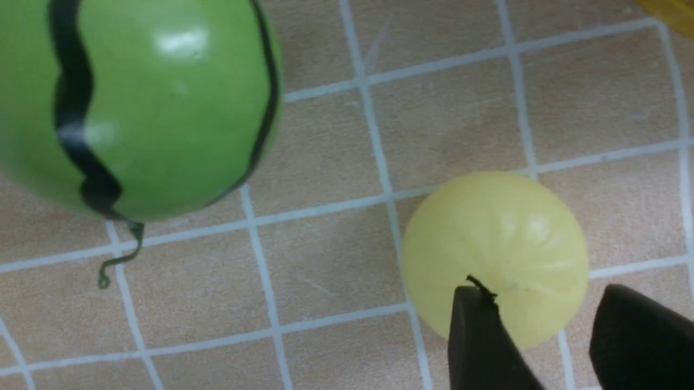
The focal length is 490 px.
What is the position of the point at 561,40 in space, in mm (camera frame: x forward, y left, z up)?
(157, -67, 51)

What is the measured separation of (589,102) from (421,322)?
9.2 centimetres

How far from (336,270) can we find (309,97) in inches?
2.36

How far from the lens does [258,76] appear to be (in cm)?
11.3

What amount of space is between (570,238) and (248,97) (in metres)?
0.094

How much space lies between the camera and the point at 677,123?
159 millimetres

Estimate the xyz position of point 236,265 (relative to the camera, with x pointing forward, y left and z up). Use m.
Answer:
(0.173, 0.040, -0.023)

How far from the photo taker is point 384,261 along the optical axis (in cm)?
17.0

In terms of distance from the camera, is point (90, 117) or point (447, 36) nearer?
point (90, 117)

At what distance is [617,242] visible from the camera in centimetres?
16.5

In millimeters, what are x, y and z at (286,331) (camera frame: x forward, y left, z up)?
(176, 23, -47)

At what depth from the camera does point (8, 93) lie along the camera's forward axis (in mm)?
94

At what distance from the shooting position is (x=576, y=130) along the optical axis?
0.161 meters

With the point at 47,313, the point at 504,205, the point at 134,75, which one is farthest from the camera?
the point at 47,313

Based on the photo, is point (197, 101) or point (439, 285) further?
point (439, 285)

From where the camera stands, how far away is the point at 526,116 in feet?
0.527

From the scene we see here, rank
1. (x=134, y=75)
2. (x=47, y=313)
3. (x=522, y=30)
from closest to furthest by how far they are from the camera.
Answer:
(x=134, y=75) → (x=522, y=30) → (x=47, y=313)

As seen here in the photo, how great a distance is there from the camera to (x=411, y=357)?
0.573 ft

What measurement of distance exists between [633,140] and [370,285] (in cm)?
9.9

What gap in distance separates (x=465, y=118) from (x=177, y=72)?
9.6 cm

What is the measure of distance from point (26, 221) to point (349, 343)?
12.3 centimetres

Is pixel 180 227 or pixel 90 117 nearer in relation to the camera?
pixel 90 117

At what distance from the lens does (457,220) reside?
13.8 cm
